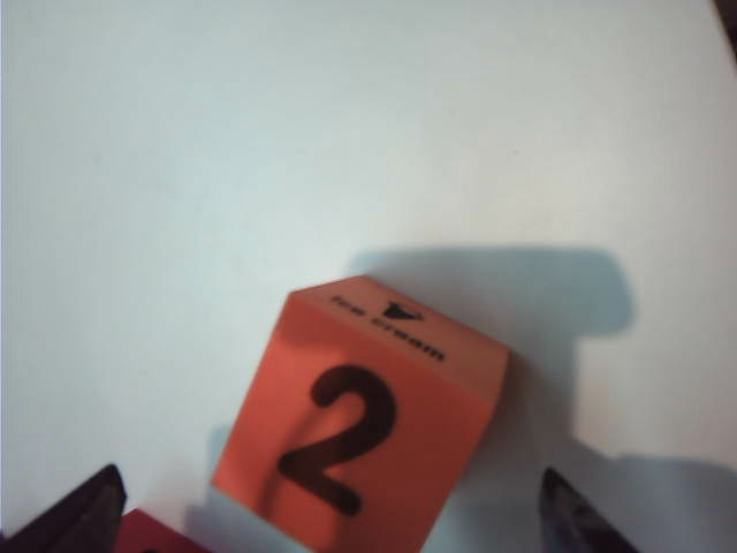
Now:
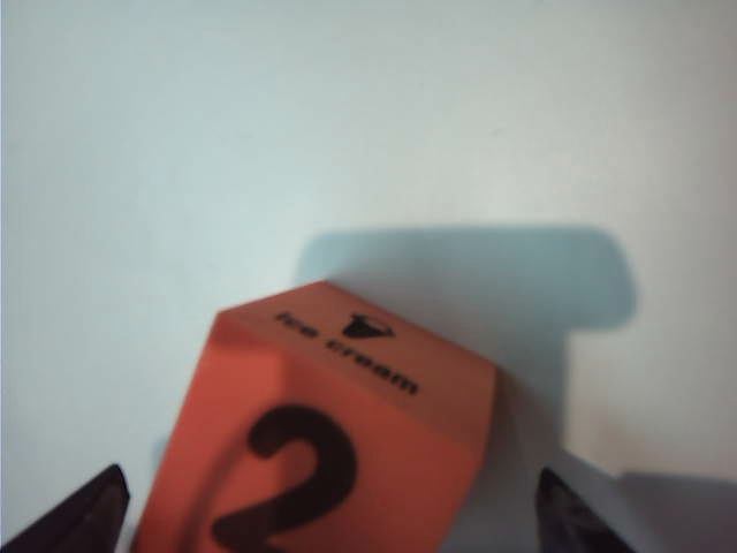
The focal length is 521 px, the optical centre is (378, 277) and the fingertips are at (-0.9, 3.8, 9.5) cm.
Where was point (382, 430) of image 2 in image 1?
[417, 385]
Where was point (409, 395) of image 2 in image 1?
[437, 361]
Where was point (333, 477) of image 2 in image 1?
[377, 420]
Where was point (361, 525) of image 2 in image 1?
[397, 458]
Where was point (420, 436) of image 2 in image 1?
[447, 390]
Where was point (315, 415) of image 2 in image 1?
[364, 372]
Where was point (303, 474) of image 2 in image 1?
[354, 418]
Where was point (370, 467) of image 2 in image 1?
[406, 412]
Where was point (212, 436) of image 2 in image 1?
[285, 387]
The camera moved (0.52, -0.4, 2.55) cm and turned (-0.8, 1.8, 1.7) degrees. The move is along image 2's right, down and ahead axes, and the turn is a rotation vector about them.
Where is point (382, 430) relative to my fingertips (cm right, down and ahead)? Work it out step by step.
Match in image 1: (417, 385)
Lens distortion: small
With the camera's turn undone = (417, 385) rotated by (0.8, -1.8, -1.7) degrees = (404, 376)
Parallax in y = 376 - 430 = -54 px
Pixels from centre = 376 - 277 = 99 px
Depth = (focal length × move down - pixels from centre × move ahead) / parallax = (521 × (-0.4) - 99 × 2.55) / (-54) = (-208.4 - 252.45) / (-54) = -460.85 / (-54) = 8.5 cm
Right of the camera = (x - centre x) × depth / focal length = (382 - 378) × 8.5 / 521 = 0.1 cm
Down from the camera = (y - centre y) × depth / focal length = (430 - 277) × 8.5 / 521 = 2.5 cm
From the fingertips = (right, down, depth) - fingertips = (0.1, 2.5, 8.5) - (-0.9, 3.8, 9.5) = (1.0, -1.3, -1.0) cm
Would the fingertips close on that exact spot? maybe
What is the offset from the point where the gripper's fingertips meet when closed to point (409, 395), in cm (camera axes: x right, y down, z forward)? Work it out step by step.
Match in image 1: (437, 361)
Lens distortion: small
With the camera's turn undone = (437, 361) rotated by (0.8, -1.8, -1.7) degrees = (423, 352)
Parallax in y = 352 - 395 = -43 px
Pixels from centre = 352 - 277 = 75 px
Depth = (focal length × move down - pixels from centre × move ahead) / parallax = (521 × (-0.4) - 75 × 2.55) / (-43) = (-208.4 - 191.25) / (-43) = -399.65 / (-43) = 9.3 cm
Right of the camera = (x - centre x) × depth / focal length = (409 - 378) × 9.3 / 521 = 0.6 cm
Down from the camera = (y - centre y) × depth / focal length = (395 - 277) × 9.3 / 521 = 2.1 cm
From the fingertips = (right, down, depth) - fingertips = (0.6, 2.1, 9.3) - (-0.9, 3.8, 9.5) = (1.5, -1.7, -0.2) cm
Would the fingertips close on that exact spot? maybe
